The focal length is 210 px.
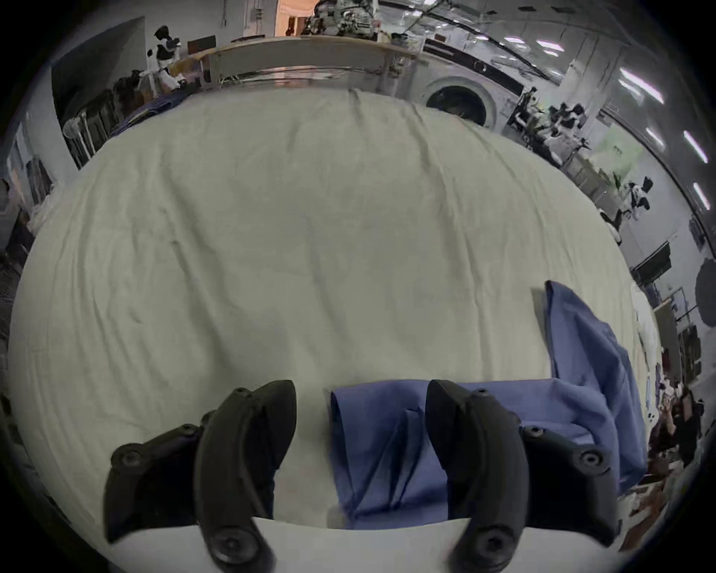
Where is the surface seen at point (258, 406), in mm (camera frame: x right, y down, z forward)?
(-40, 48, 70)

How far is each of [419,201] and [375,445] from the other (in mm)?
208

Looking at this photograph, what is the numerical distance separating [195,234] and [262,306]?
0.093 meters

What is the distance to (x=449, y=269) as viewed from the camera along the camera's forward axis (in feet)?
0.541

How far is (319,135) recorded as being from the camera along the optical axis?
232 mm

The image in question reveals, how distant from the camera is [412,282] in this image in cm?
15.3

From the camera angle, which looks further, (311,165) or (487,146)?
(487,146)

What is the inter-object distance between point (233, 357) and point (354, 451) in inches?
3.50

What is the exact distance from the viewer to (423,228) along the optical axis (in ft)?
0.591

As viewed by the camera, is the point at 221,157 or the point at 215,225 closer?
the point at 215,225

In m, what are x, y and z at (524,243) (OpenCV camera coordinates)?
(0.205, -0.054, 0.206)

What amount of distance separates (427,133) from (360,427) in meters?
0.421

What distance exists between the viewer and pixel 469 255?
0.579 feet

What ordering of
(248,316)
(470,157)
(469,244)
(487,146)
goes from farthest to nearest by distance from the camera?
1. (487,146)
2. (470,157)
3. (469,244)
4. (248,316)

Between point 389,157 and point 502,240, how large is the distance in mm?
166

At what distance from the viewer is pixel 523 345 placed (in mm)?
146

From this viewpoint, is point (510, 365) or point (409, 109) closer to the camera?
point (510, 365)

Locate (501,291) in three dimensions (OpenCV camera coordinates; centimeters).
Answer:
(12.9, 0.4, 16.5)

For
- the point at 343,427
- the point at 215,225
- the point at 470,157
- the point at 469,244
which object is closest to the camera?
the point at 343,427

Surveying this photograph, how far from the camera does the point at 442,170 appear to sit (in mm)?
239

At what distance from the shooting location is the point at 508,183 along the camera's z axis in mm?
273

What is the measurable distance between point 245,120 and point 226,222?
24.4 cm

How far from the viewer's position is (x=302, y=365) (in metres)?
0.116
